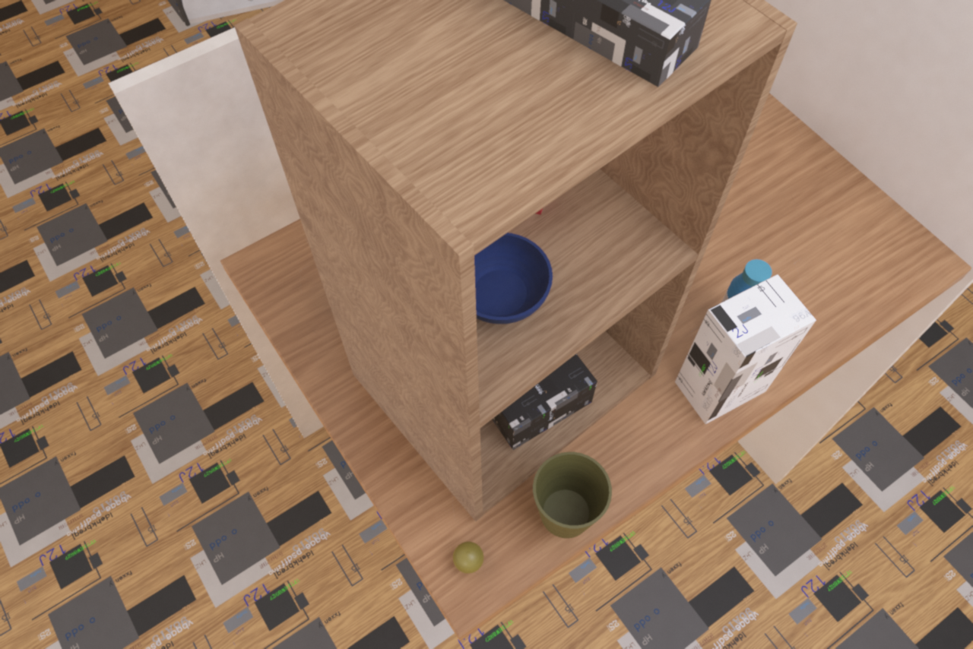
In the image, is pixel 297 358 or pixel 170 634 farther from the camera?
pixel 170 634

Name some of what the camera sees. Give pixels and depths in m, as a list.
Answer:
- bowl (511, 280): 0.759 m
- box (743, 347): 0.835 m

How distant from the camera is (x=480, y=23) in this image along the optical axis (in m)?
0.549

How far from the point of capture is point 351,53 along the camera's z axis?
53.6 centimetres

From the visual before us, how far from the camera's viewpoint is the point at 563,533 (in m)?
0.889

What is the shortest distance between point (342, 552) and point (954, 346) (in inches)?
61.01

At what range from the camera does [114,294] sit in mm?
2120

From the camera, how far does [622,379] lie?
1006 mm

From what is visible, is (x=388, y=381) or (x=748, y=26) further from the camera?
(x=388, y=381)

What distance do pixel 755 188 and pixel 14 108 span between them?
7.294ft

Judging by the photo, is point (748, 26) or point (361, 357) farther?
point (361, 357)

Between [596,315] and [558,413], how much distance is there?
231 millimetres

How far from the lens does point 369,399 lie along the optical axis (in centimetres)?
100.6

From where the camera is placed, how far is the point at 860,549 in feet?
5.889

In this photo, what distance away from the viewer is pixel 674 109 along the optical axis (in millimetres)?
514

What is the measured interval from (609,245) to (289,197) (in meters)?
0.655

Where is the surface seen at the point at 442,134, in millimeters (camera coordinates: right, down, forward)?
(-27, -115, 502)

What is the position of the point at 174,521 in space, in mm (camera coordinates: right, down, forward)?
(-693, 438, 1834)
